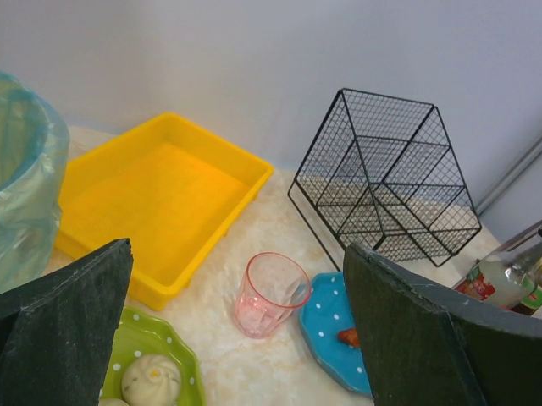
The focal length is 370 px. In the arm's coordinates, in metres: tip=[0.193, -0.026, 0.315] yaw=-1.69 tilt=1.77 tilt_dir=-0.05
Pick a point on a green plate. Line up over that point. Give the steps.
Green plate: at (146, 336)
Going straight down, the gripper lands: below the image
Gap right in the image ≈ -0.018 m
Gap up in the image ≈ 0.134 m
Image right, in the arm's axes = (cos(yaw), sin(yaw)) = (cos(-1.69), sin(-1.69)) = (-0.119, -0.993)
Image up, in the arm's axes = (-sin(yaw), cos(yaw)) = (0.993, -0.119)
Move = gap right · image right + gap up · image up = -0.018 · (-0.119, -0.993) + 0.134 · (0.993, -0.119) = (0.135, 0.002) m
Goal = tip + move = (0.193, -0.026) + (0.135, 0.002) = (0.328, -0.024) m
Distance to move = √(0.135² + 0.002²) = 0.135 m
Lined up already (within 0.02 m)? 0.135 ≥ 0.02, so no
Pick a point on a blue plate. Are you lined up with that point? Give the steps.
Blue plate: at (326, 313)
Going straight down, the gripper lands: below the image
Gap right in the image ≈ 0.230 m
Gap up in the image ≈ 0.219 m
Image right, in the arm's axes = (cos(yaw), sin(yaw)) = (cos(-1.69), sin(-1.69)) = (-0.119, -0.993)
Image up, in the arm's axes = (-sin(yaw), cos(yaw)) = (0.993, -0.119)
Move = gap right · image right + gap up · image up = 0.230 · (-0.119, -0.993) + 0.219 · (0.993, -0.119) = (0.190, -0.254) m
Goal = tip + move = (0.193, -0.026) + (0.190, -0.254) = (0.383, -0.280) m
Distance to move = √(0.190² + (-0.254)²) = 0.317 m
Lined up (within 0.02 m)? 0.317 ≥ 0.02, so no
